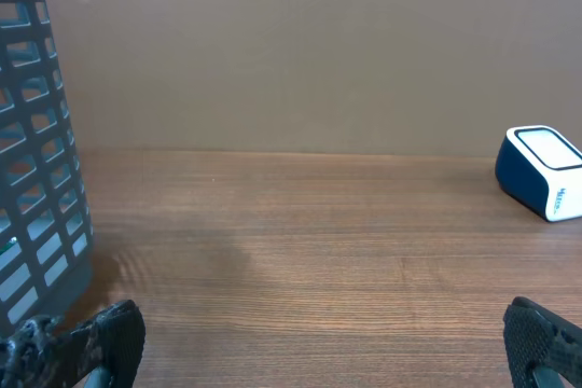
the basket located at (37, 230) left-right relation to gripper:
left
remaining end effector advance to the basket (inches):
5.6
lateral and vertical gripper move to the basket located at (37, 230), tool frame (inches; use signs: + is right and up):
-8.2, -2.4
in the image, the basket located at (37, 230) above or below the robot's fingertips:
above
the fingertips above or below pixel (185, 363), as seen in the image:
above
